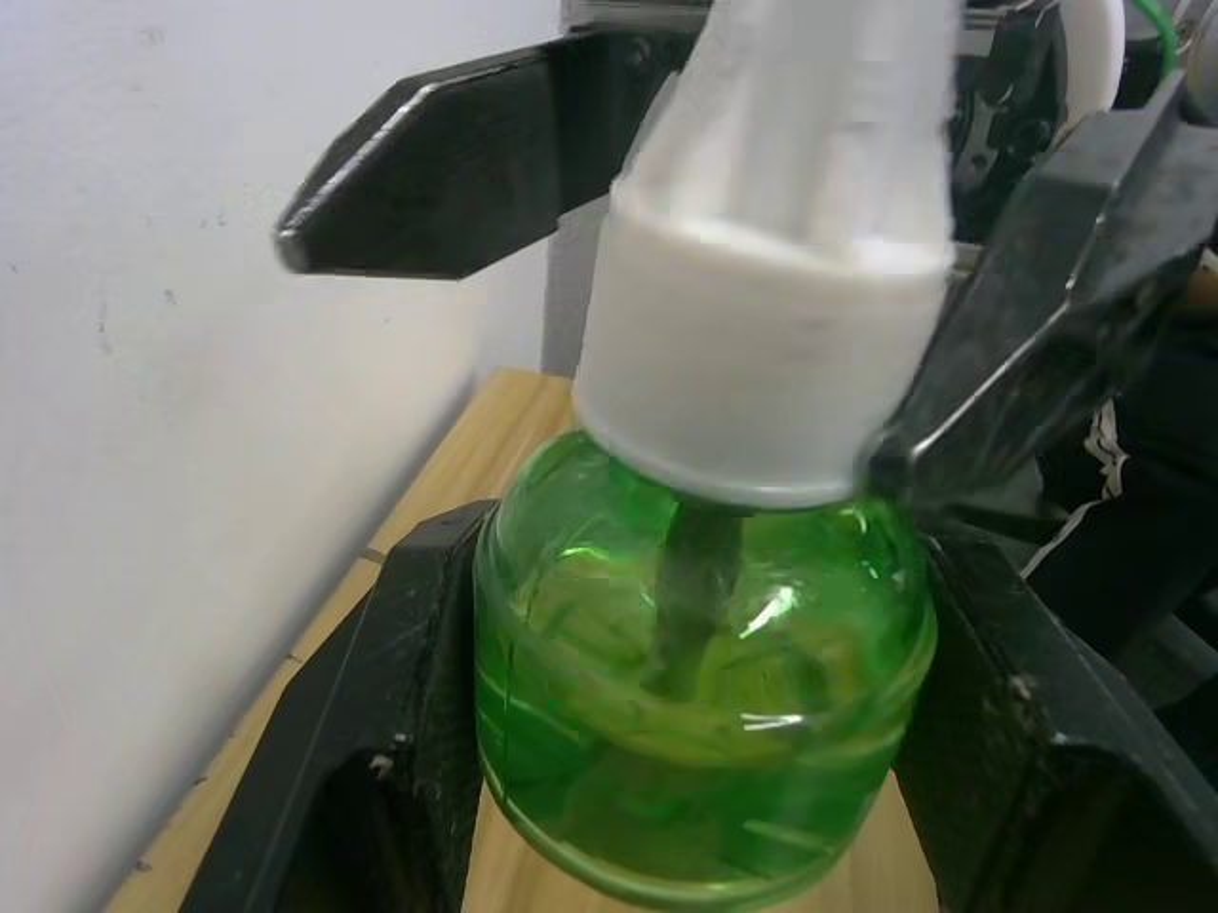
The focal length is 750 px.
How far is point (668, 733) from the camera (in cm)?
6.3
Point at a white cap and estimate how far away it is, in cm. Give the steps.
Pixel: (775, 257)
Endpoints: (611, 212), (948, 270)
Apparent size = √((948 - 611)² + (270 - 212)²) = 342 px
Actual size ≈ 2.5 cm
Distance = focal length × actual size / apparent size = 750 × 2.5 / 342 = 5.5 cm
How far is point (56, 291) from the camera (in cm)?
21.4
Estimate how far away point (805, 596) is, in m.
0.063
